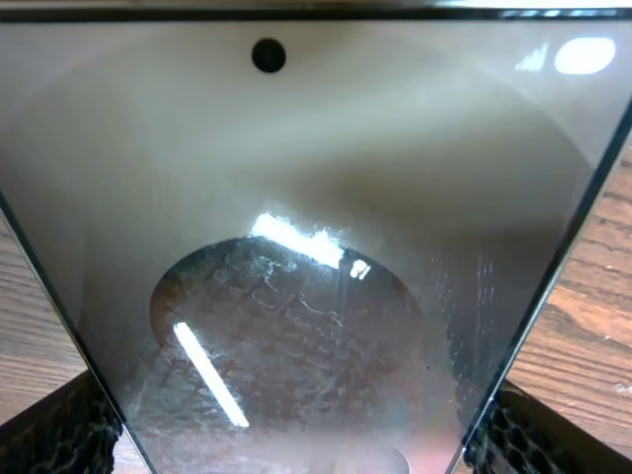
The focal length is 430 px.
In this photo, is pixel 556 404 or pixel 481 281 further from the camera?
pixel 556 404

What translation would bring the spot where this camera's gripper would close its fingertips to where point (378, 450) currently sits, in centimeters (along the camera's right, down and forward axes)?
(1.9, 1.5, 0.2)

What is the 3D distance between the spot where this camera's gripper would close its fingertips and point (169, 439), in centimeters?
3.1

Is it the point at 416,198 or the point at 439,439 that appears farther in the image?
the point at 439,439

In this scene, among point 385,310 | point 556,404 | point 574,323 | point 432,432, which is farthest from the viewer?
point 556,404

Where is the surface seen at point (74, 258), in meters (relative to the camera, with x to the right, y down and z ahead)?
(-0.039, 0.003, 0.066)

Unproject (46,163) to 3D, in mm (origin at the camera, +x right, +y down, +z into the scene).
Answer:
(-37, -10, 57)

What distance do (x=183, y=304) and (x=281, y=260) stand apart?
0.064ft

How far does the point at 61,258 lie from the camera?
6.6 cm

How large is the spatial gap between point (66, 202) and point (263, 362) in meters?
0.044

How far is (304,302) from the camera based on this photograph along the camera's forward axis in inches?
2.84

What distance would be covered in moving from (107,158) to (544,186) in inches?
2.43

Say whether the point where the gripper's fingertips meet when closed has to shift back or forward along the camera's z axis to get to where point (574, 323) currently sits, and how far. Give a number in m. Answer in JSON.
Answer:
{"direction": "forward", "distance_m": 0.029}

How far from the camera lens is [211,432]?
94 millimetres

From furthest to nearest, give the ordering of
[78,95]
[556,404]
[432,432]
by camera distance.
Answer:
[556,404] → [432,432] → [78,95]

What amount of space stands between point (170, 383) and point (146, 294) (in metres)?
0.024

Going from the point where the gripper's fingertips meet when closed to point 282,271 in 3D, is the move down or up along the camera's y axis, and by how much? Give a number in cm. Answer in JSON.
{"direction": "up", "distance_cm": 2.8}

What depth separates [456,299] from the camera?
0.237 ft

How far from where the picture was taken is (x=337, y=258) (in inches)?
2.64

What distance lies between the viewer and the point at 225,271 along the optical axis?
6.8 cm

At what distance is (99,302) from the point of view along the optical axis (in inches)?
2.83

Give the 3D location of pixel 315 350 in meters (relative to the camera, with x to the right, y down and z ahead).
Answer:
(0.000, 0.021, 0.079)

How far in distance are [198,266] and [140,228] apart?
11mm

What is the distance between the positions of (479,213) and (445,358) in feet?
0.100

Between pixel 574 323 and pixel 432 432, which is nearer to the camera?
pixel 432 432

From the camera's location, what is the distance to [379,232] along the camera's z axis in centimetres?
6.5

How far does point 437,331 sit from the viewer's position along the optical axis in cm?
7.6
